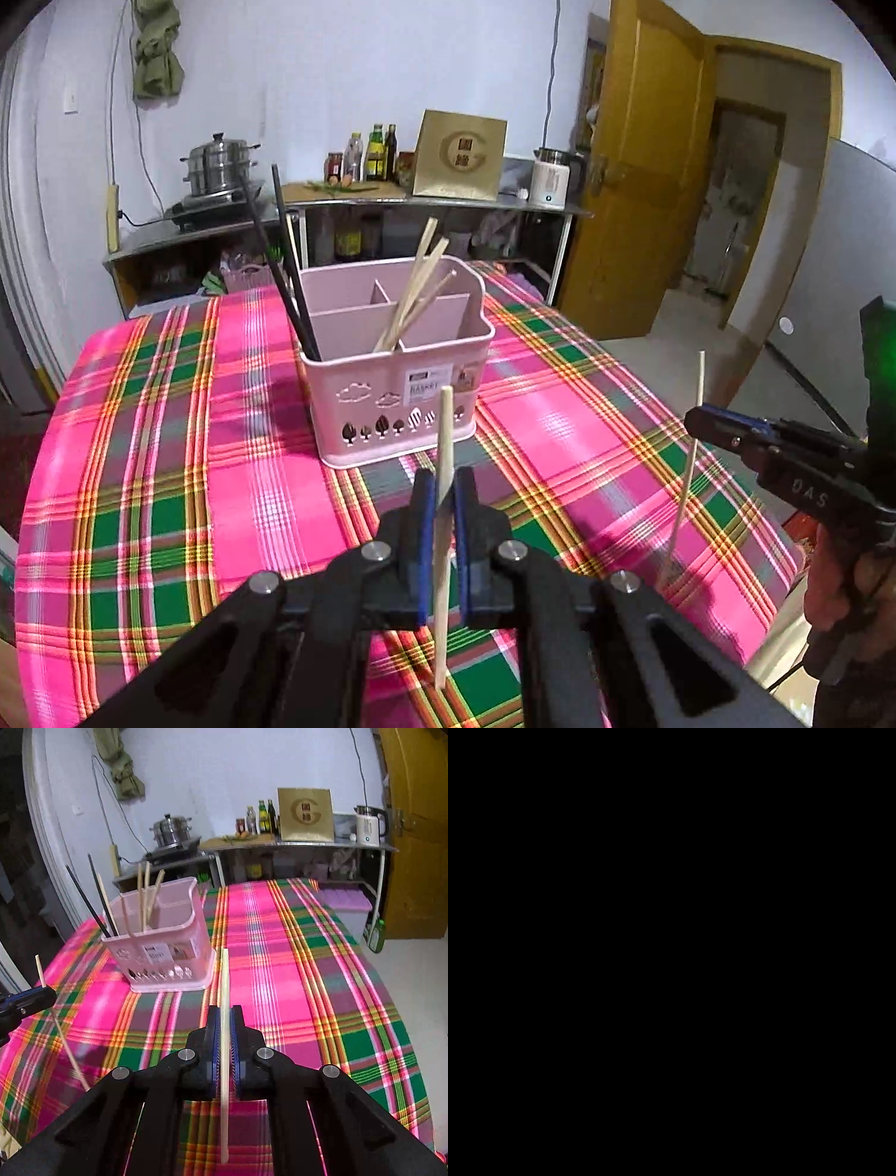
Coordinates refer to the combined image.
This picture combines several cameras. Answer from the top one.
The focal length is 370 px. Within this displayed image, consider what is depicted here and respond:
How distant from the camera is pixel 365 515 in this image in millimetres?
258

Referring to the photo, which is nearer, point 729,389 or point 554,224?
point 554,224

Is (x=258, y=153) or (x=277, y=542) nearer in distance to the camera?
(x=277, y=542)

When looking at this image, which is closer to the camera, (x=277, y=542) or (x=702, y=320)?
(x=277, y=542)

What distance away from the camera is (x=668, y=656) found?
44 millimetres

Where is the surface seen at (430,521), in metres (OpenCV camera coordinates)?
(-0.005, 0.041, 0.089)

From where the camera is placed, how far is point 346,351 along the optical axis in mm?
281

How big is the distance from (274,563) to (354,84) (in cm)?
163.7

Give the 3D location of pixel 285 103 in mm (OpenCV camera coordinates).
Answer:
(-658, -1089, 1103)

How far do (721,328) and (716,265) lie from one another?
114.4cm

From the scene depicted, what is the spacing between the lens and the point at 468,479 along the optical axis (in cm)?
10.9

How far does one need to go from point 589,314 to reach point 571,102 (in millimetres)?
1130

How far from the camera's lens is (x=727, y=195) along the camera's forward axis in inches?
103.21

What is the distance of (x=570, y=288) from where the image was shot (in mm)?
1630

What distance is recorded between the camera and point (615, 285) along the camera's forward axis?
1716 millimetres

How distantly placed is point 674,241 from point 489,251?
112.5 centimetres

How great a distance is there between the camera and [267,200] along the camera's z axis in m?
1.17
